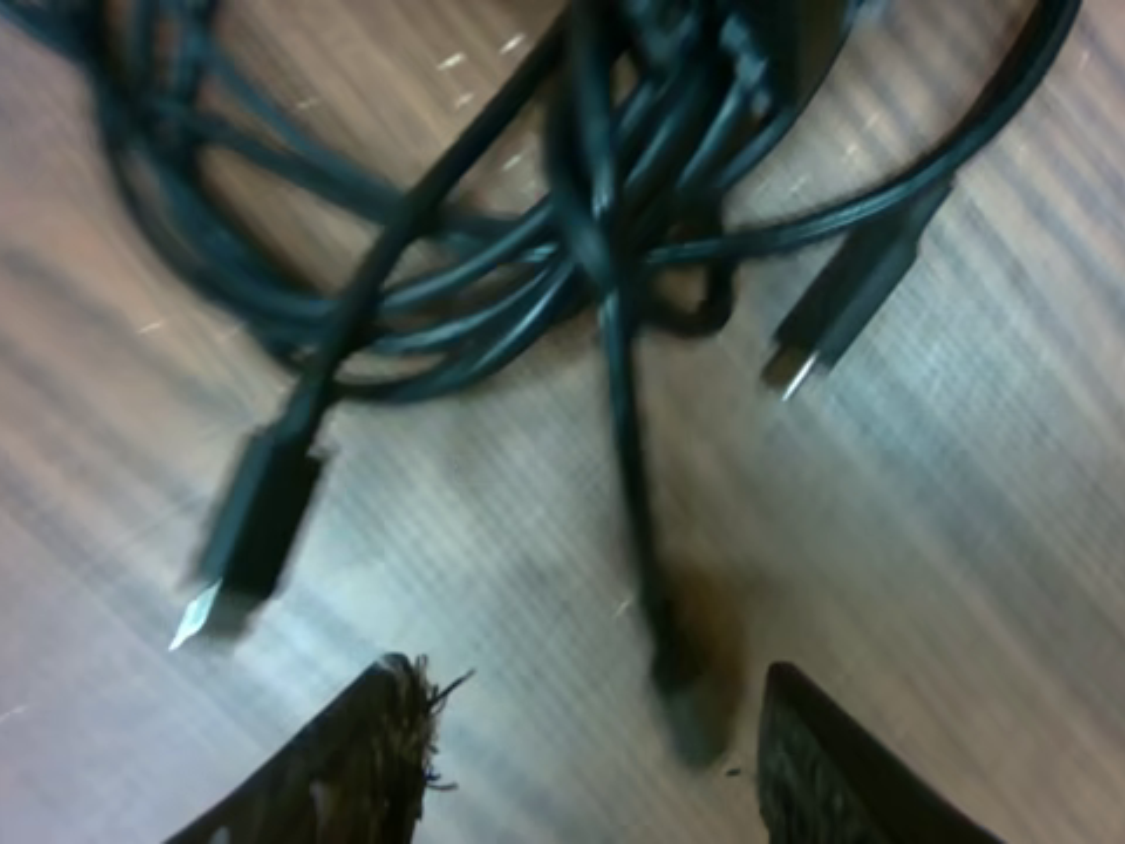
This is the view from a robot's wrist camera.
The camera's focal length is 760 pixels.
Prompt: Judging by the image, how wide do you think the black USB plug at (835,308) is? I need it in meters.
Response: 0.011

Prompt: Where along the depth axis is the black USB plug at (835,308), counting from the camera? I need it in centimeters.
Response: 12.1

